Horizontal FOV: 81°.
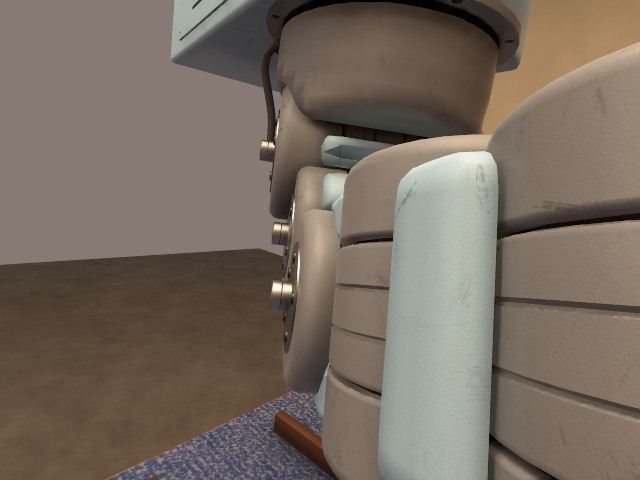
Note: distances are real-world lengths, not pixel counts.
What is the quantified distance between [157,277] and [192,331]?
121.6 cm

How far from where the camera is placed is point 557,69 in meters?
2.515

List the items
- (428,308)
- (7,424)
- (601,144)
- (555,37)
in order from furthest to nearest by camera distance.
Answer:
(555,37) → (7,424) → (428,308) → (601,144)

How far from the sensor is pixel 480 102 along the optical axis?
23.9 cm

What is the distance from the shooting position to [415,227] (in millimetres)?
90

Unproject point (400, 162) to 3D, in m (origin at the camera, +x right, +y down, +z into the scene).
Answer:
(0.024, -0.023, 0.112)

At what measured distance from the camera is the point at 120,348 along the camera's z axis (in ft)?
6.933

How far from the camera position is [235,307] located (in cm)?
297.0

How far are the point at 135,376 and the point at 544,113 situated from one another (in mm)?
2154

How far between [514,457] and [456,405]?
0.014 m

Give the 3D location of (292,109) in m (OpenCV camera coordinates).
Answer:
(-0.018, -0.083, 0.240)

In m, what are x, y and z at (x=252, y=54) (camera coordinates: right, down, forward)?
(-0.063, -0.174, 0.352)

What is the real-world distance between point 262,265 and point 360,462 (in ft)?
14.297

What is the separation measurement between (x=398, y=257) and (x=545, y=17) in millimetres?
3255

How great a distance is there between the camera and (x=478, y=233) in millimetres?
79

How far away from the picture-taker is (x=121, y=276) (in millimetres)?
3329

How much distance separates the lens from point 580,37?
95.57 inches

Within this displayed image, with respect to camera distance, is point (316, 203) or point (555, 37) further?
point (555, 37)

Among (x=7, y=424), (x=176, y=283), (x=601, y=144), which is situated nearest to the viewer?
(x=601, y=144)

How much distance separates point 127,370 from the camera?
1.910 metres

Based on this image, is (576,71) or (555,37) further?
(555,37)

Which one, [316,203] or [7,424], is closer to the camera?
[316,203]

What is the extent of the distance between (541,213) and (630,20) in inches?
123.87
